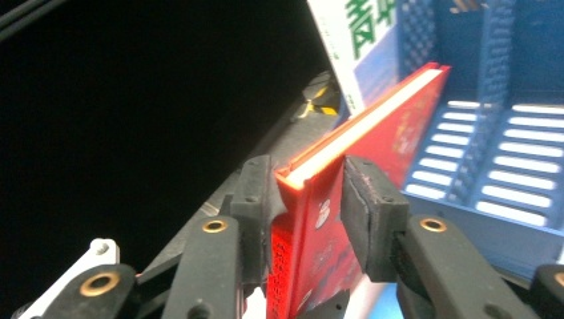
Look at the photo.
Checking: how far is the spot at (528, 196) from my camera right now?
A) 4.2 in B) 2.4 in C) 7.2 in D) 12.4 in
D
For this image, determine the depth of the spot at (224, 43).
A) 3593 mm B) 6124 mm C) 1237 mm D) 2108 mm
C
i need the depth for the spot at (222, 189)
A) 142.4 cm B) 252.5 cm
A
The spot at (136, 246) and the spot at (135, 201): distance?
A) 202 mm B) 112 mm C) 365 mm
A
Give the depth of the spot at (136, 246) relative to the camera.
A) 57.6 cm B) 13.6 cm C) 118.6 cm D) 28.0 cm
C
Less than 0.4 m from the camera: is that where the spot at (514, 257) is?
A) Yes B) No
A
